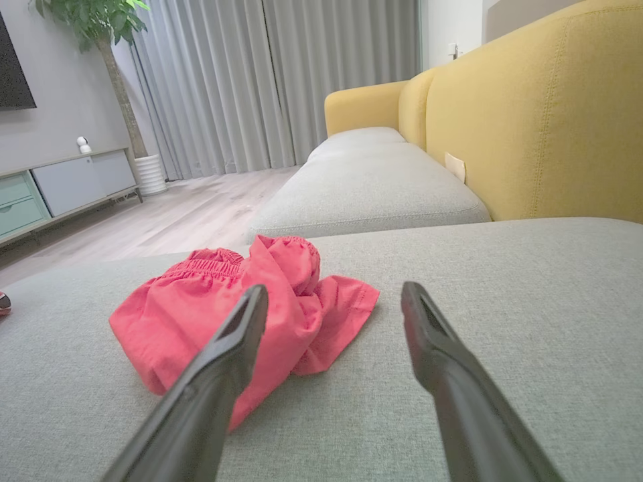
Q: I'd like the distance from the camera to the surface at 171,119. Answer in meters. Tell me briefly.
A: Looks like 3.95 m.
Q: closer one? the surface at 135,70 / the surface at 372,440
Tell me briefly.
A: The surface at 372,440 is closer to the camera.
Q: Is the distance from the camera to the surface at 86,296 smaller than the distance from the camera to the surface at 445,268?
A: no
Q: What's the spatial distance between the surface at 372,440 and the surface at 135,70, in meters? Tell me briefly.
A: That's roughly 4.60 m.
